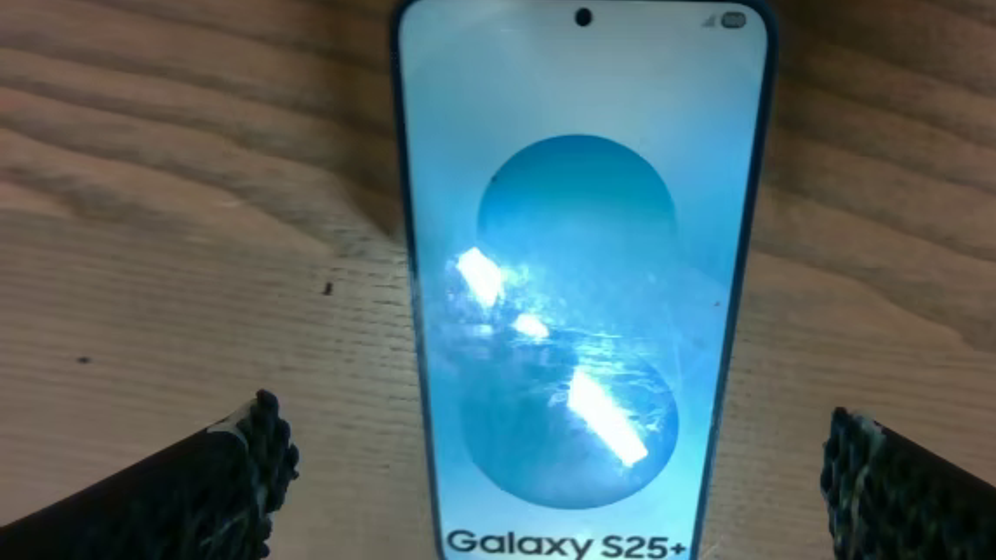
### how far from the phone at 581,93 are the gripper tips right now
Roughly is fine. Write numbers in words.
Seven centimetres

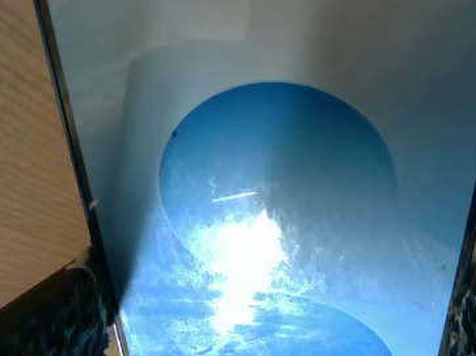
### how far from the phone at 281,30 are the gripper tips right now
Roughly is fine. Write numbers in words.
Six centimetres

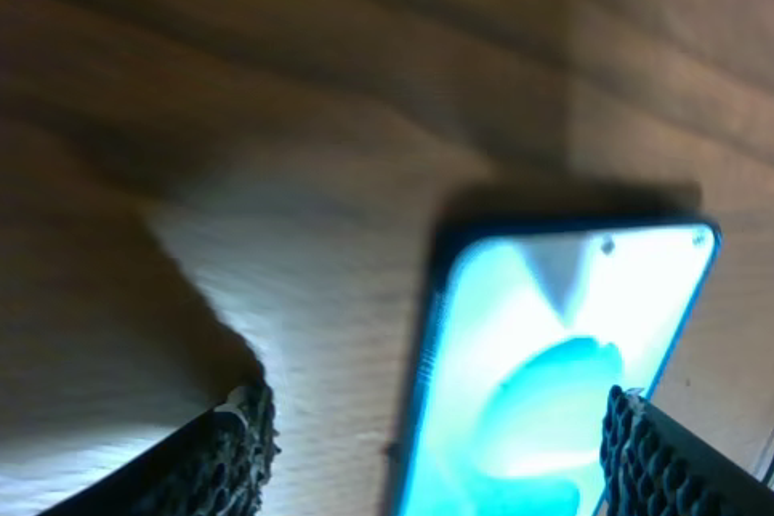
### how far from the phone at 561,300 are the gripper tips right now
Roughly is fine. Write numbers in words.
Four centimetres

